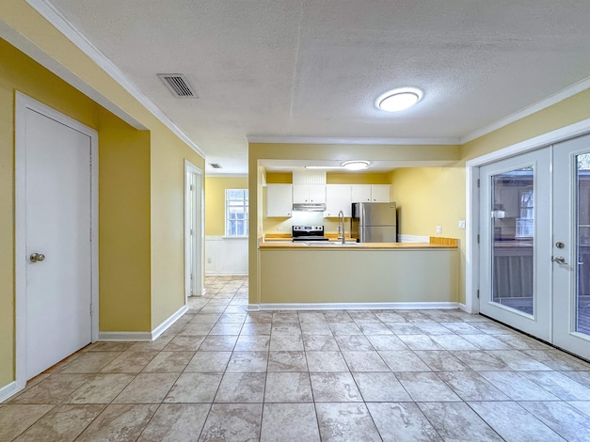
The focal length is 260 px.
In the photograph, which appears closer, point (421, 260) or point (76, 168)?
point (76, 168)

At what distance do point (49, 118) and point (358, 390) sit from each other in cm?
328

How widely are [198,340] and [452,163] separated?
416 centimetres

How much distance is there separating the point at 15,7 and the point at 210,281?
4.84 m

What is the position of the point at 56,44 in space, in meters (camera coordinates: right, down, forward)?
(-1.43, -1.06, 1.56)

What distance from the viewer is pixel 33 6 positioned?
141 centimetres

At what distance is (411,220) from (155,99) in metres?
4.64

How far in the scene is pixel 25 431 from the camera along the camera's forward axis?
1.52m

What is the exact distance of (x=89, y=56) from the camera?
1801mm

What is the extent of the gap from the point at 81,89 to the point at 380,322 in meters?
3.72

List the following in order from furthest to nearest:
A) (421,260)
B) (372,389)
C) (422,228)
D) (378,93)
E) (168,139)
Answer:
1. (422,228)
2. (421,260)
3. (168,139)
4. (378,93)
5. (372,389)

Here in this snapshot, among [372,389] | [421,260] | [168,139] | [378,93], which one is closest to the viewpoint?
[372,389]

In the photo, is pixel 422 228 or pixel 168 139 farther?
pixel 422 228

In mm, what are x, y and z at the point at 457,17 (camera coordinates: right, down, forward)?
(953, -1193, 1530)

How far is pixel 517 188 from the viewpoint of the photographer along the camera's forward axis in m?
3.03

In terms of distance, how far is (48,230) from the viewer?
7.14 feet

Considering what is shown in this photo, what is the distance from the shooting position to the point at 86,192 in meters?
2.58

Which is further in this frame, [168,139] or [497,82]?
[168,139]

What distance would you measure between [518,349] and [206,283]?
4.90m

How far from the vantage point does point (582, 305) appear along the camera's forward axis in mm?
2406

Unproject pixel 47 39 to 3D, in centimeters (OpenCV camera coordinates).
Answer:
(-143, -106, 150)

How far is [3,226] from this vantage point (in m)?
1.77

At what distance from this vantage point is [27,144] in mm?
1972
